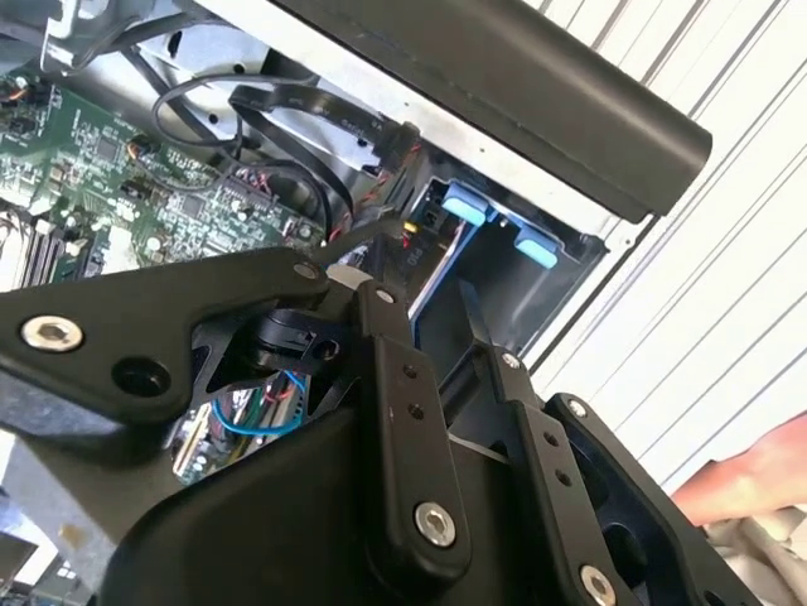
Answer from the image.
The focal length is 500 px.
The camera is 32.7 cm above the table.
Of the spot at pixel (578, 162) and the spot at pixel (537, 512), the spot at pixel (537, 512) is higher.
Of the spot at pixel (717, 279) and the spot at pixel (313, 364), the spot at pixel (313, 364) is higher.
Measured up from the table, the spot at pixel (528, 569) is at 27.9 cm.
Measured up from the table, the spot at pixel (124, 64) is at 0.0 cm.
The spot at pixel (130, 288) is 25.6 cm above the table.
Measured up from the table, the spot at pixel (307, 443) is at 26.8 cm.
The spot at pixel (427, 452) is 26.9 cm above the table.
